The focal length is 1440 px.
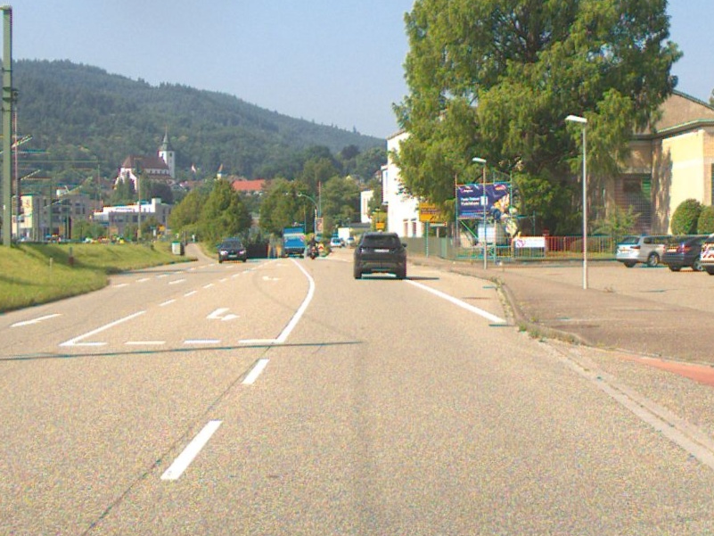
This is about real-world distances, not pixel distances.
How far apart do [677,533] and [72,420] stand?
245 inches

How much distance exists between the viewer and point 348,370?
16.8m

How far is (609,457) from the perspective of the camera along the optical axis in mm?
10294

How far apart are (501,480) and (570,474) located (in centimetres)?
48

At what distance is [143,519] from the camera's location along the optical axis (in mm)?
8019

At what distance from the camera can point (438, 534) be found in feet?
24.7

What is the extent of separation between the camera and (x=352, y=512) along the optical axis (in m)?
8.25

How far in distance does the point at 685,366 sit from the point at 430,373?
3055 millimetres

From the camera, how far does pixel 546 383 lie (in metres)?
15.3

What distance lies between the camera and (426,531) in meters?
7.65

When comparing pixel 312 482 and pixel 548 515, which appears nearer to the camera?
pixel 548 515

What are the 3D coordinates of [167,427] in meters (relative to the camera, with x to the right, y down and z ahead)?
(-1.55, 1.24, 11.87)

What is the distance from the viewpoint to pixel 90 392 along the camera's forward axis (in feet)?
47.7

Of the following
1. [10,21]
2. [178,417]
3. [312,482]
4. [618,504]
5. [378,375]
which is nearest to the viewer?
[618,504]

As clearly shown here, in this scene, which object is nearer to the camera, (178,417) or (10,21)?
(178,417)

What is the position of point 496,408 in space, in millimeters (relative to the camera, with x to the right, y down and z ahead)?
(1282, 1216, 13147)

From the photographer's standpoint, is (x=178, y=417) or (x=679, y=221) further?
(x=679, y=221)

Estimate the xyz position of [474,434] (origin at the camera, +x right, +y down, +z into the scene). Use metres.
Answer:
(0.92, 1.24, 11.24)

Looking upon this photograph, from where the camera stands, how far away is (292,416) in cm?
1260

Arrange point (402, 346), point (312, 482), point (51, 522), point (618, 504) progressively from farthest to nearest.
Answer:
1. point (402, 346)
2. point (312, 482)
3. point (618, 504)
4. point (51, 522)

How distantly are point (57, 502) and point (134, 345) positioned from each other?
12.5 metres

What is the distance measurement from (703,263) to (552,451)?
145ft

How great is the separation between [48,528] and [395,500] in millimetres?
2059
